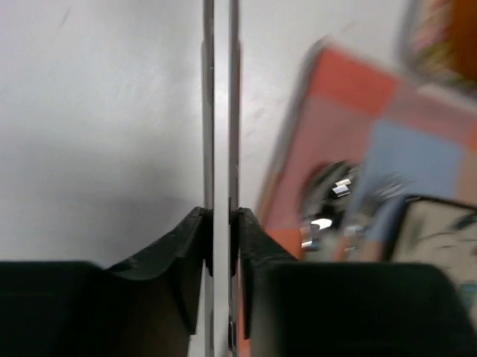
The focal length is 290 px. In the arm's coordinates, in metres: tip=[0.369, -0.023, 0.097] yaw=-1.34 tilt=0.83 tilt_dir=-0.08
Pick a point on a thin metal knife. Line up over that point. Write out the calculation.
Thin metal knife: at (221, 111)
Going straight down, the gripper lands at: (194, 193)
Offset right in the picture ≈ 0.020 m
Offset up in the picture ≈ 0.062 m
Picture right, in the arm's axes = (cos(yaw), sin(yaw)) = (cos(-1.34), sin(-1.34)) = (0.229, -0.973)
Picture up, in the arm's axes = (-sin(yaw), cos(yaw)) = (0.973, 0.229)
Move = offset right × picture right + offset up × picture up = 0.020 × (0.229, -0.973) + 0.062 × (0.973, 0.229) = (0.065, -0.005) m
Goal = tip + move = (0.369, -0.023) + (0.065, -0.005) = (0.434, -0.028) m
Distance to move = √(0.065² + (-0.005)²) = 0.065 m
Lined up before moving (within 0.02 m)? 0.065 ≥ 0.02, so no
